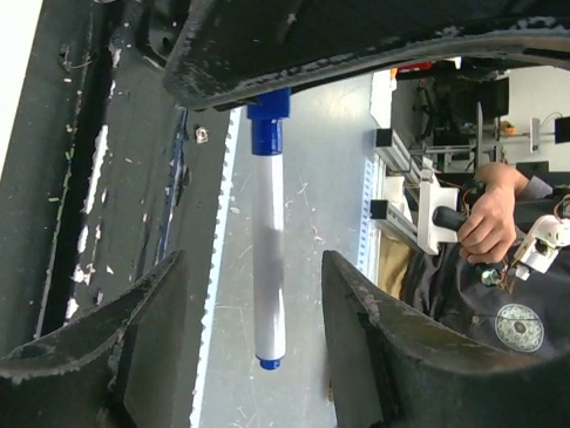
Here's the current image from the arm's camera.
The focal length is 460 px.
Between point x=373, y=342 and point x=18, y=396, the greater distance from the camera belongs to point x=373, y=342.
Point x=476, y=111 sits 442 cm from the camera.
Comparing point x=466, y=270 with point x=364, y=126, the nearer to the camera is point x=364, y=126.
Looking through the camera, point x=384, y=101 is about 74 cm away.
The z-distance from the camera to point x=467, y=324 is 106 cm.
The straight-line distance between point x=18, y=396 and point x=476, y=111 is 485 cm.
